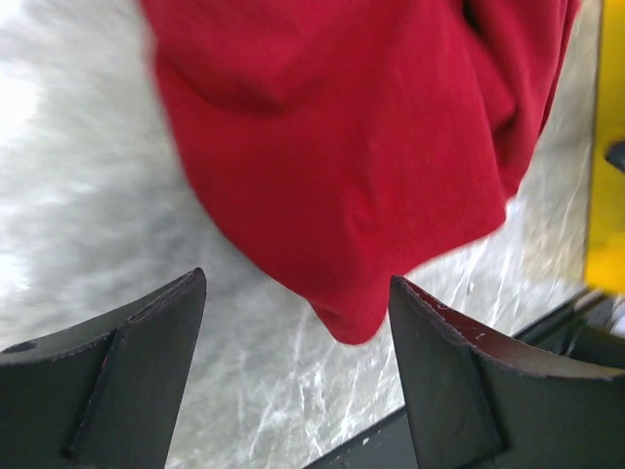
- pixel (x=71, y=66) camera range: 6 inches.
- shallower of pixel (x=329, y=375) and pixel (x=59, y=345): Pixel (x=59, y=345).
- measured depth of pixel (x=268, y=371): 9 inches.
- pixel (x=268, y=371) distance from pixel (x=55, y=385): 7 inches.
- pixel (x=55, y=385) vs pixel (x=142, y=225) farther: Pixel (x=142, y=225).
- pixel (x=142, y=225) distance from pixel (x=329, y=375): 6 inches.
- estimated depth of pixel (x=256, y=231): 8 inches.
- straight-line distance pixel (x=59, y=345) to pixel (x=256, y=231): 5 inches.
